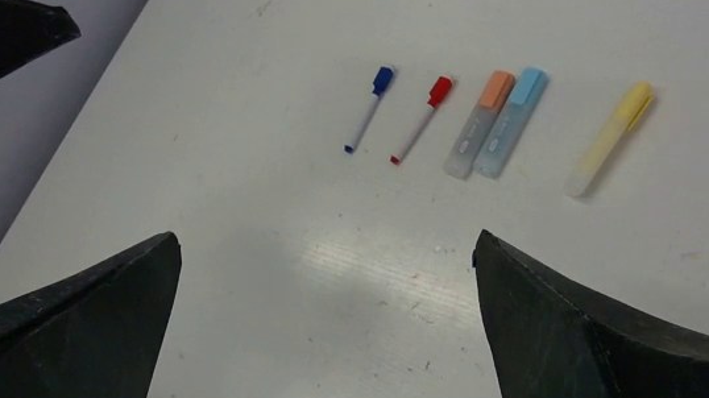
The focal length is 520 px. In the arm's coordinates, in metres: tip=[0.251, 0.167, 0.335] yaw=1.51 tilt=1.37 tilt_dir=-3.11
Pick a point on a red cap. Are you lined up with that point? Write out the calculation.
Red cap: pixel (440, 91)
Going straight down, the gripper lands at: (503, 376)
Gap right in the picture ~ -0.025 m
Gap up in the picture ~ 0.279 m
Picture right, in the arm's axes = (cos(yaw), sin(yaw)) = (cos(1.51), sin(1.51)) = (0.061, 0.998)
Picture up, in the arm's axes = (-sin(yaw), cos(yaw)) = (-0.998, 0.061)
Move = gap right * picture right + gap up * picture up = -0.025 * (0.061, 0.998) + 0.279 * (-0.998, 0.061) = (-0.280, -0.008) m
New position = tip + move = (0.251, 0.167) + (-0.280, -0.008) = (-0.029, 0.159) m
Distance to move = sqrt((-0.280)**2 + (-0.008)**2) = 0.280 m
Lined up (within 0.02 m)? 0.280 >= 0.02, so no
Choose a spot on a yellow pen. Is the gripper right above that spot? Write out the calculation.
Yellow pen: pixel (610, 139)
Going straight down, the gripper lands at: (503, 376)
Gap right in the picture ~ 0.117 m
Gap up in the picture ~ 0.187 m
Picture right, in the arm's axes = (cos(yaw), sin(yaw)) = (cos(1.51), sin(1.51)) = (0.061, 0.998)
Picture up, in the arm's axes = (-sin(yaw), cos(yaw)) = (-0.998, 0.061)
Move = gap right * picture right + gap up * picture up = 0.117 * (0.061, 0.998) + 0.187 * (-0.998, 0.061) = (-0.179, 0.128) m
New position = tip + move = (0.251, 0.167) + (-0.179, 0.128) = (0.072, 0.295) m
Distance to move = sqrt((-0.179)**2 + 0.128**2) = 0.220 m
Lined up (within 0.02 m)? 0.220 >= 0.02, so no
